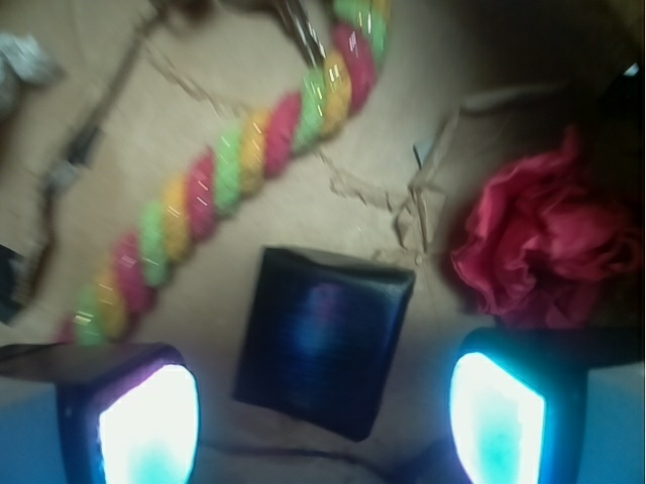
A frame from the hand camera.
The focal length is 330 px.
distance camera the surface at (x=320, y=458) 4.4 in
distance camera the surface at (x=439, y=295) 4.3 in
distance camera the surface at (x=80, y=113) 3.9 in
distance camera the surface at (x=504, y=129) 4.0 in
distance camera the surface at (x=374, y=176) 4.2 in
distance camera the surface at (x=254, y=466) 4.3 in
